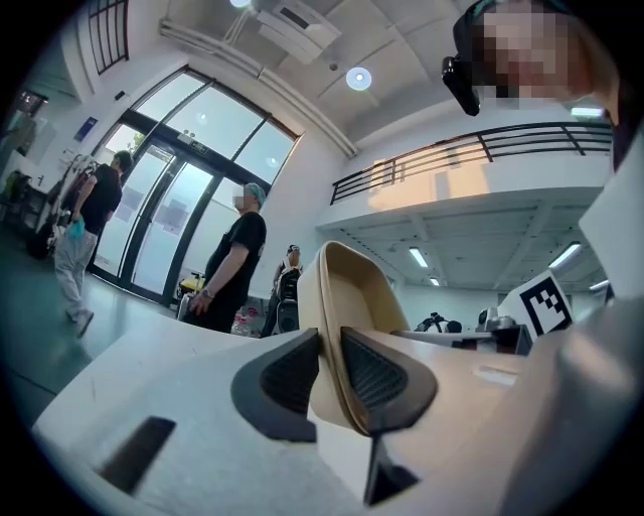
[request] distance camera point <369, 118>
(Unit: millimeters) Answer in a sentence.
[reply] Relative to the camera, point <369, 118> sits at a depth of 3272 millimeters.
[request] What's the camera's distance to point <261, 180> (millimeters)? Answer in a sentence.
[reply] In this image, the depth of point <261, 180> is roughly 2696 millimeters.
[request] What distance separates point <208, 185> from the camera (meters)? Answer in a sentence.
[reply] Point <208, 185> has a depth from the camera of 2.102 meters.
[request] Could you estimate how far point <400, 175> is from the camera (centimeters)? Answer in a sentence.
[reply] Measured from the camera, point <400, 175> is 237.3 centimeters away.
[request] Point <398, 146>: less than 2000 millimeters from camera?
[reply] no
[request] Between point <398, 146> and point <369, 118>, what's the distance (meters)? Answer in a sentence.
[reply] The segment joining point <398, 146> and point <369, 118> has a length of 1.648 meters.
